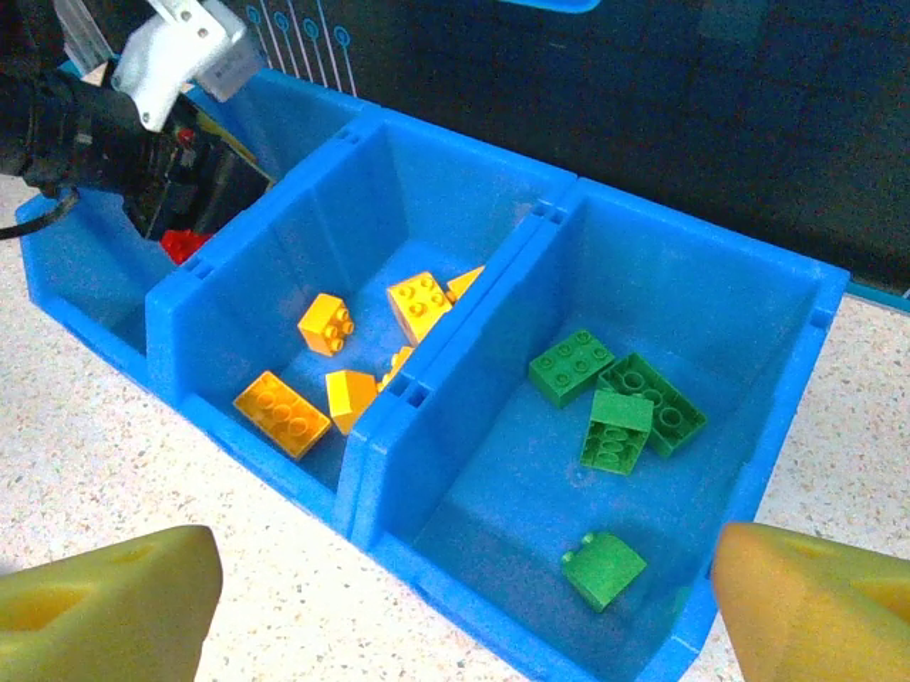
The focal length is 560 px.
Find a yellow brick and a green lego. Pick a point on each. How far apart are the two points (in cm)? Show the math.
Yellow brick: pixel (418, 301), depth ≈ 38.2 cm
Green lego: pixel (560, 372), depth ≈ 36.0 cm
Offset across the image ≈ 10.5 cm
Depth offset = 38.2 - 36.0 = 2.2 cm
Distance = √(offset across the image² + depth offset²) = √(10.5² + 2.2²) = 10.7 cm
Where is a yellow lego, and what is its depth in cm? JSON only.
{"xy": [289, 419], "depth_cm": 35.9}
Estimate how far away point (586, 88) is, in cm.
41.8
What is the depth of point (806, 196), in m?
0.392
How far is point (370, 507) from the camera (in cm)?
26.4
